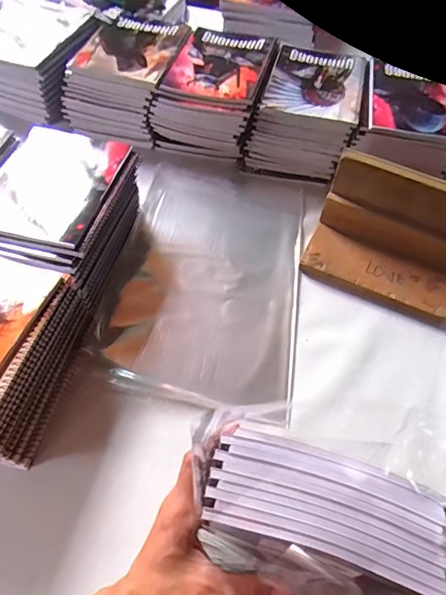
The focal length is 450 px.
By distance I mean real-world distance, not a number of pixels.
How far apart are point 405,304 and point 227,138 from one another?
1.228 ft

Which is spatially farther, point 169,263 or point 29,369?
point 169,263

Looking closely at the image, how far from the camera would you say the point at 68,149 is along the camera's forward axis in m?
0.71

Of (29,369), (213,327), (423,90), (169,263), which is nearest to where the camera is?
(29,369)

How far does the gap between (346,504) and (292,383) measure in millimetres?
264

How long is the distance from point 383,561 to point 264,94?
0.64 metres

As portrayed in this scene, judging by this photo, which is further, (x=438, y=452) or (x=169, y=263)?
(x=169, y=263)

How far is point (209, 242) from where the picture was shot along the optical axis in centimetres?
67.2

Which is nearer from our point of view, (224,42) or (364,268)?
(364,268)

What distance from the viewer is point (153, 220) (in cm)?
69.0

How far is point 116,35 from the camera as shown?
784mm

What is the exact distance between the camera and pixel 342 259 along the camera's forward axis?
64.1 centimetres

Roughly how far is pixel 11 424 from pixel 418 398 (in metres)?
0.46

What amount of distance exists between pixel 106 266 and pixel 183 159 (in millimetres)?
256

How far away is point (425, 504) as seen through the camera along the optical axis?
11.18 inches

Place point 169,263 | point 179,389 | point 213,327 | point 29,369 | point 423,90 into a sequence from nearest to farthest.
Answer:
1. point 29,369
2. point 179,389
3. point 213,327
4. point 169,263
5. point 423,90

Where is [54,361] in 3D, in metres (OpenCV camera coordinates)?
(-0.192, 0.073, 0.516)

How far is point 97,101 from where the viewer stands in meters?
0.76

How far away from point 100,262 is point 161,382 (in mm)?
179

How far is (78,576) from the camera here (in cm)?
43.1

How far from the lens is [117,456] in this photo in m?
0.48

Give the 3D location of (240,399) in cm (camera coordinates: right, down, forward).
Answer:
(2.1, 11.9, 52.9)

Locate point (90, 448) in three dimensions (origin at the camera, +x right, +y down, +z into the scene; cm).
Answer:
(-14.3, 16.3, 49.0)
